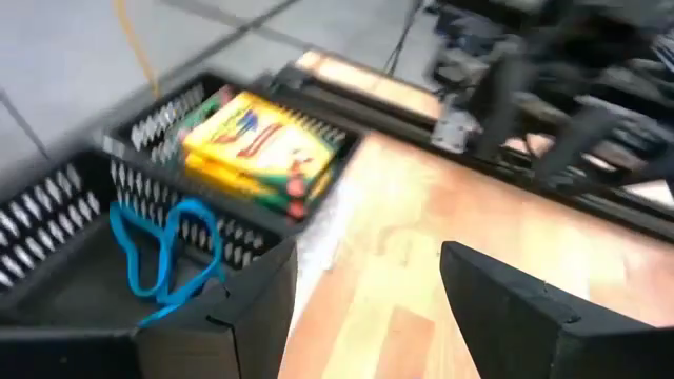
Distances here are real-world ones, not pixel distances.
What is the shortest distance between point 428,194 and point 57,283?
42.7cm

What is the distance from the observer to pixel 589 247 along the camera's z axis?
48.5cm

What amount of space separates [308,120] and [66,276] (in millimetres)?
196

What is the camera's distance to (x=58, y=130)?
1583 millimetres

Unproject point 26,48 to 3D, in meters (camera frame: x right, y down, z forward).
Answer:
(-1.773, -0.817, 1.916)

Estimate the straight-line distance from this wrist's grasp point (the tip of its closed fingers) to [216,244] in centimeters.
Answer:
13.9

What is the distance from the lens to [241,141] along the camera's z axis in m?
0.252

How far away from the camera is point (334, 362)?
13.14 inches

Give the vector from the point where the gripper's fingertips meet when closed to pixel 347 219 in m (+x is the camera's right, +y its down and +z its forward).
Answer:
(-0.001, 0.016, 0.342)

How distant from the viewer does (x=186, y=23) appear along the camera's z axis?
7.791ft

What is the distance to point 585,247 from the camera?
0.483 metres

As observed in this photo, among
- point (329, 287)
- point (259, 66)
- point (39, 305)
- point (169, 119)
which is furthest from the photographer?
point (259, 66)

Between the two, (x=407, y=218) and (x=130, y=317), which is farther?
(x=407, y=218)

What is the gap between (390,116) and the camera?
0.595 meters

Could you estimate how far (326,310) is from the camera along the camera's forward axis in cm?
36.8

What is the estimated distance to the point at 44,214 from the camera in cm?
20.3

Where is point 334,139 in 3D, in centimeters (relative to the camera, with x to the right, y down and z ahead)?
(-0.4, -4.2, 27.1)

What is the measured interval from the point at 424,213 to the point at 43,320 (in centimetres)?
40.9

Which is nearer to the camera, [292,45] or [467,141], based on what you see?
[467,141]

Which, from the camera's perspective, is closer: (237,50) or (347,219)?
(347,219)

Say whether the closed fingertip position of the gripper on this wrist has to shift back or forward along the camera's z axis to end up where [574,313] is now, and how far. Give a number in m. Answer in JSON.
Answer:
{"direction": "back", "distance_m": 0.048}

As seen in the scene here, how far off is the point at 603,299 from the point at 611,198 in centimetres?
19.2

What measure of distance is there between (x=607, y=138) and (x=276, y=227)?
0.785ft

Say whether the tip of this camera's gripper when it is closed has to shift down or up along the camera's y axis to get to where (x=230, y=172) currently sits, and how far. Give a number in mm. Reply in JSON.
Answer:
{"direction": "up", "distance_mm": 34}

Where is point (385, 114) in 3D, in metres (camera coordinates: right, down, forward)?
(0.081, -0.138, 0.598)

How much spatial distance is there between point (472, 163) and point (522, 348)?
523mm

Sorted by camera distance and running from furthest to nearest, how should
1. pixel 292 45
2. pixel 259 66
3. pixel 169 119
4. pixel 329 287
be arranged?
pixel 292 45 > pixel 259 66 > pixel 329 287 > pixel 169 119
